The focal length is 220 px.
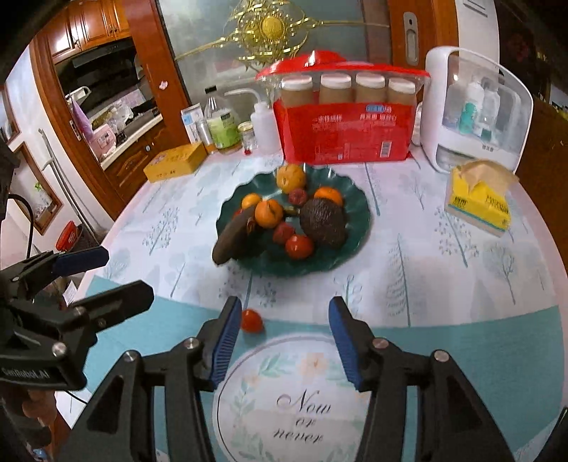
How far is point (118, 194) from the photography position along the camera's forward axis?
3.277 ft

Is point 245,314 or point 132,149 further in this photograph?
point 132,149

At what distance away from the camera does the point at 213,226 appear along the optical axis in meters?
0.370

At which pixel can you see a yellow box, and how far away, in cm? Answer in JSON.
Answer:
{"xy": [176, 162], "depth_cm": 48.9}

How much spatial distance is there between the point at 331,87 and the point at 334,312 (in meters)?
0.353

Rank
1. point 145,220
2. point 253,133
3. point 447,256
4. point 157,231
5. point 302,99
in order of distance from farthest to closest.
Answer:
1. point 253,133
2. point 145,220
3. point 157,231
4. point 302,99
5. point 447,256

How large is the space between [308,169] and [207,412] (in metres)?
0.416

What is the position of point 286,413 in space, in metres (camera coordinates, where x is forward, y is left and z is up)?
(0.180, -0.001, -0.180)

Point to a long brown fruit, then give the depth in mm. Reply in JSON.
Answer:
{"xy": [233, 236], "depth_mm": 280}

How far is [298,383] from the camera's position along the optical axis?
20.0 cm

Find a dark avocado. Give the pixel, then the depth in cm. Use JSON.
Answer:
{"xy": [322, 221], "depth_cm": 26.7}

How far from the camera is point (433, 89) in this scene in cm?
26.2

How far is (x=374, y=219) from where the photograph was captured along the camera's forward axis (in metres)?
0.322

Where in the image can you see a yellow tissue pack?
(477, 200)

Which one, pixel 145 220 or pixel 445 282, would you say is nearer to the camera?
pixel 445 282

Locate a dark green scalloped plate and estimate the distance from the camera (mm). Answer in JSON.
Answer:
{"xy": [360, 220], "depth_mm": 298}

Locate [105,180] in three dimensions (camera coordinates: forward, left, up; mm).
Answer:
(881, 1022, 367)

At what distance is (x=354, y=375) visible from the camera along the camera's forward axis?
69mm

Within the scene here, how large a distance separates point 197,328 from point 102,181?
1190 mm

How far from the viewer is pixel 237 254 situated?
0.288 meters

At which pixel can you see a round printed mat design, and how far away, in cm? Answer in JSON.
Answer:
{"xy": [302, 401], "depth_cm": 18.6}

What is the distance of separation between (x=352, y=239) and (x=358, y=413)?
21.8 cm

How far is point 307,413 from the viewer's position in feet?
0.580
